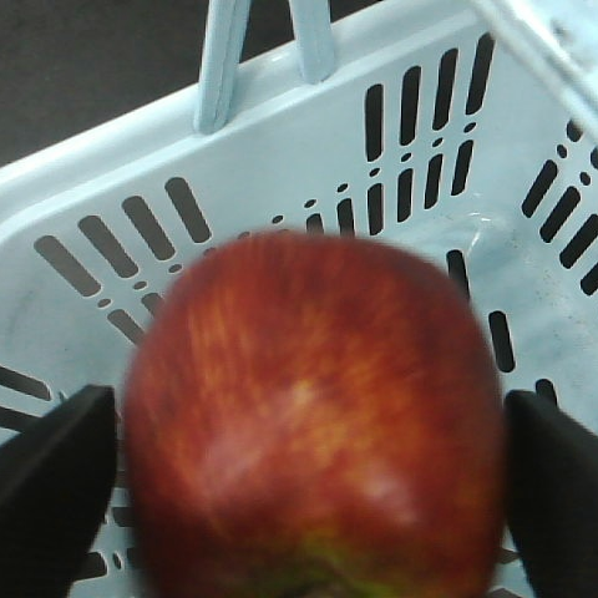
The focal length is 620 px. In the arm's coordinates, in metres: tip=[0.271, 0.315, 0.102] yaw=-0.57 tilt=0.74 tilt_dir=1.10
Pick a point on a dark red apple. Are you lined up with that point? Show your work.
Dark red apple: pixel (314, 422)
Going straight down, the gripper lands at: (317, 433)
Gap right in the picture ≈ 0.002 m
Gap up in the picture ≈ -0.003 m
Picture right, in the arm's axes = (cos(yaw), sin(yaw)) = (cos(-0.57), sin(-0.57)) = (0.842, -0.540)
Picture up, in the arm's axes = (-sin(yaw), cos(yaw)) = (0.540, 0.842)
Move = gap right × picture right + gap up × picture up = 0.002 × (0.842, -0.540) + (-0.003) × (0.540, 0.842) = (0.000, -0.004) m
Target = tip + move = (0.271, 0.315) + (0.000, -0.004) = (0.271, 0.311) m
Length of the move = √(0.000² + (-0.004)²) = 0.004 m
Lined up (within 0.02 m)? 0.004 < 0.02, so yes
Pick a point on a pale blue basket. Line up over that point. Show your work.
Pale blue basket: pixel (40, 212)
Going straight down, the gripper lands at: (317, 433)
Gap right in the picture ≈ -0.090 m
Gap up in the picture ≈ 0.074 m
Picture right, in the arm's axes = (cos(yaw), sin(yaw)) = (cos(-0.57), sin(-0.57)) = (0.842, -0.540)
Picture up, in the arm's axes = (-sin(yaw), cos(yaw)) = (0.540, 0.842)
Move = gap right × picture right + gap up × picture up = -0.090 × (0.842, -0.540) + 0.074 × (0.540, 0.842) = (-0.036, 0.111) m
Target = tip + move = (0.271, 0.315) + (-0.036, 0.111) = (0.235, 0.426) m
Length of the move = √((-0.036)² + 0.111²) = 0.117 m
Lined up to begin with (within 0.02 m)? 0.117 ≥ 0.02, so no
